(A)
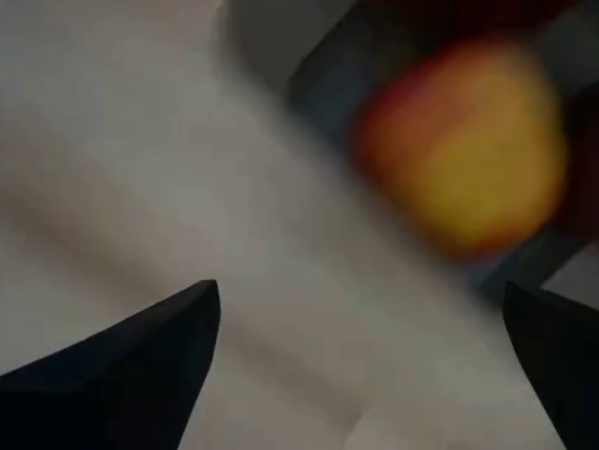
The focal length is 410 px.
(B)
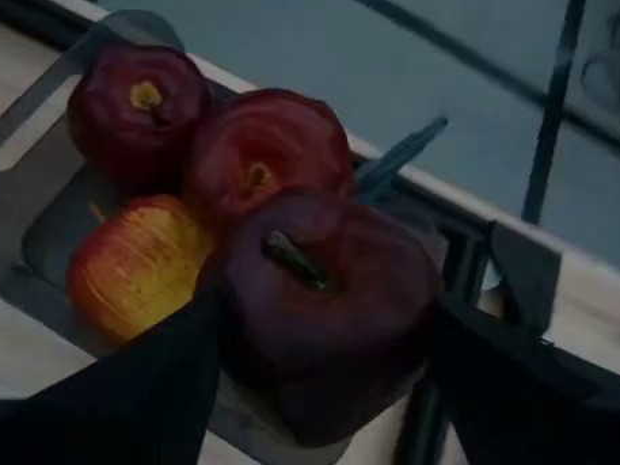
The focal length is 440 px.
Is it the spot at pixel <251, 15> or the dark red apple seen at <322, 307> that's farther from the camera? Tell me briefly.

I think the spot at pixel <251, 15>.

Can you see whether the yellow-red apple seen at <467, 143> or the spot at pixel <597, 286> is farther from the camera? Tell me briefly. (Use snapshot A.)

Probably the spot at pixel <597, 286>.

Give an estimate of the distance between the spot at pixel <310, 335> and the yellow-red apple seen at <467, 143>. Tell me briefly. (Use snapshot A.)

~13.9 cm

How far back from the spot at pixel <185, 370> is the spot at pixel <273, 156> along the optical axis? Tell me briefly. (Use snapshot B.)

It's 9.6 cm farther away.

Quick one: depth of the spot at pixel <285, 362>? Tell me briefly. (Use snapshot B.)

It's roughly 9.5 cm from the lens.

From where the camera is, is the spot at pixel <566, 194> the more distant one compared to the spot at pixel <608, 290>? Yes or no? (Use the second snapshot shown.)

Yes

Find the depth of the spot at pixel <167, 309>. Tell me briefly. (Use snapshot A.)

8.7 cm from the camera.

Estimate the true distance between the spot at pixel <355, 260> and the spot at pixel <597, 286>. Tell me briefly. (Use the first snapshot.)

Around 13.2 cm.

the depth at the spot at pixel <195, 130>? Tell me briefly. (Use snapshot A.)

It's about 23.6 cm away.

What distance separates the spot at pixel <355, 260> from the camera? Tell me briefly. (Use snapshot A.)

About 22.7 cm.

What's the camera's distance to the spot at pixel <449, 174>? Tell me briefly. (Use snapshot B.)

Estimated at 138.6 cm.

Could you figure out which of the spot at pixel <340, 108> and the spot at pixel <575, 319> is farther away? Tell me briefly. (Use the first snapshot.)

The spot at pixel <340, 108> is further away.

